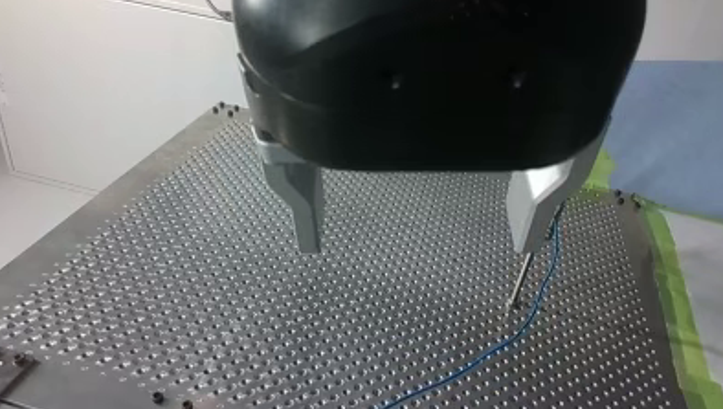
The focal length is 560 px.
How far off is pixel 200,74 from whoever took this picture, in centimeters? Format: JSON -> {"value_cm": 161}
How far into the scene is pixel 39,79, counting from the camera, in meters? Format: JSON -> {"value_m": 1.79}
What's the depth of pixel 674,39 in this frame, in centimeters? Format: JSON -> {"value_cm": 136}
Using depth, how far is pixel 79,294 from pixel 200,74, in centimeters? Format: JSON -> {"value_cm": 109}
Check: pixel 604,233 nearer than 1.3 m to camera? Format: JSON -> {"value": true}
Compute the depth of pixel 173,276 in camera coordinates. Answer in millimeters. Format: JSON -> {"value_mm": 678}
